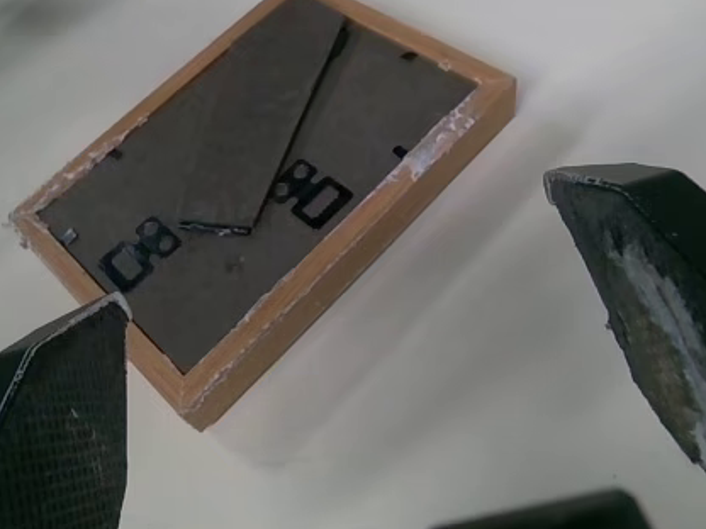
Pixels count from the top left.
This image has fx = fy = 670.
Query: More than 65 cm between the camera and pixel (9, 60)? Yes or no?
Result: no
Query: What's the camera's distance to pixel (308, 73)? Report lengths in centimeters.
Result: 24.8 cm
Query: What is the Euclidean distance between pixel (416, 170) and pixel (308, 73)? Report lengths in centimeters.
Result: 6.0 cm
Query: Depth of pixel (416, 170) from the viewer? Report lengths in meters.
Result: 0.226 m
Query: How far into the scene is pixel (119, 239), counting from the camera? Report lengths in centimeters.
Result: 22.2 cm
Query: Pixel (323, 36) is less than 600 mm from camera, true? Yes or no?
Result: yes
